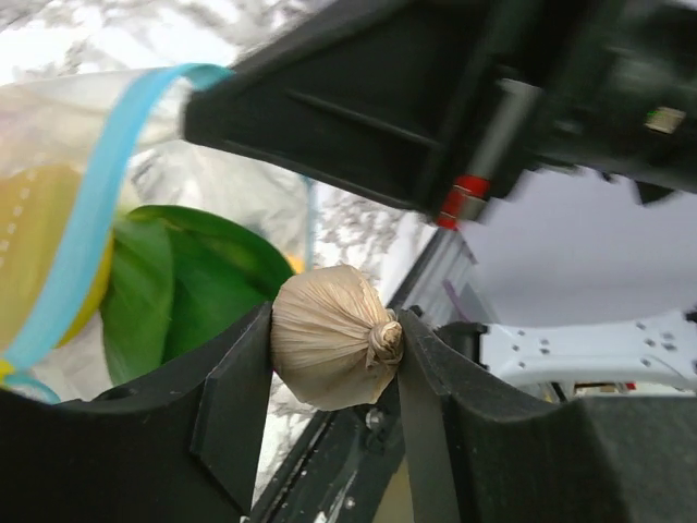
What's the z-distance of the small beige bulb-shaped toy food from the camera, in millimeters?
127 millimeters.
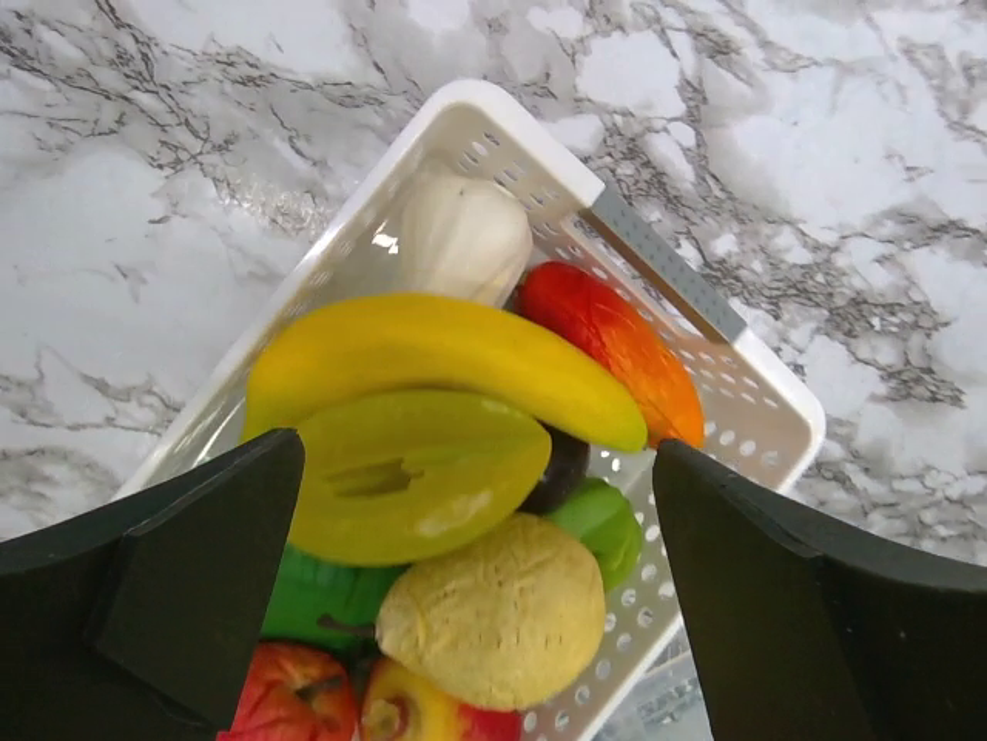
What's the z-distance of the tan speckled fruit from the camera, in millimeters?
207 millimeters.
